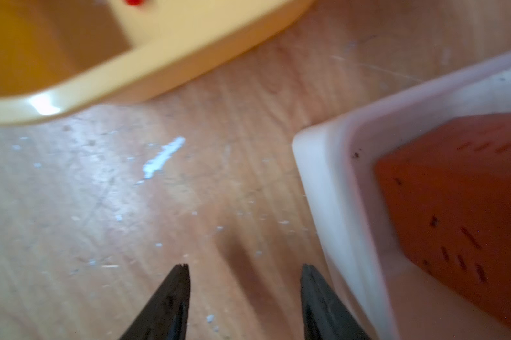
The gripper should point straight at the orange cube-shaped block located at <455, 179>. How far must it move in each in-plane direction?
0.072 m to the right and 0.047 m up
